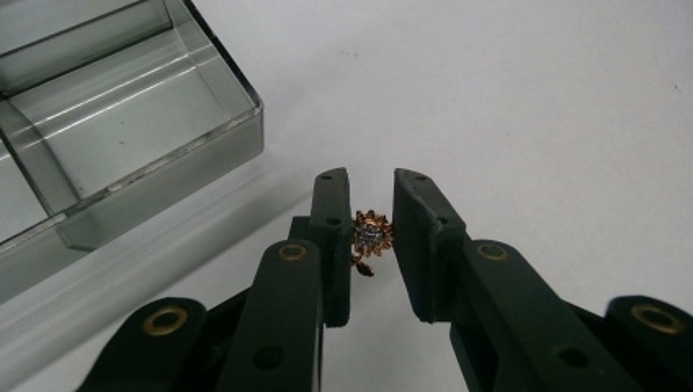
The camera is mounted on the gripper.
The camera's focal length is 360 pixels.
Tell me the distance between the camera and the surface at (103, 307).
A) 7.1 inches
B) 4.5 inches
Answer:
B) 4.5 inches
Estimate how far from the lens the surface at (51, 325) is.
A) 1.7 inches
B) 4.4 inches
C) 1.1 inches
D) 2.7 inches
Answer:
B) 4.4 inches
Is the surface at (684, 203) further away from the camera than the surface at (51, 353)?
A) Yes
B) No
Answer:
A) Yes
From the camera's point of view, which is nearer: the surface at (309, 144) or the surface at (270, 286)?
A) the surface at (309, 144)
B) the surface at (270, 286)
Answer:
B) the surface at (270, 286)
Report the depth value at the surface at (30, 95).
A) 4.7 inches
B) 7.5 inches
Answer:
A) 4.7 inches
How far does the surface at (30, 95) sit from the surface at (103, 307)?
A) 1.5 inches
B) 3.0 inches
C) 5.9 inches
Answer:
B) 3.0 inches
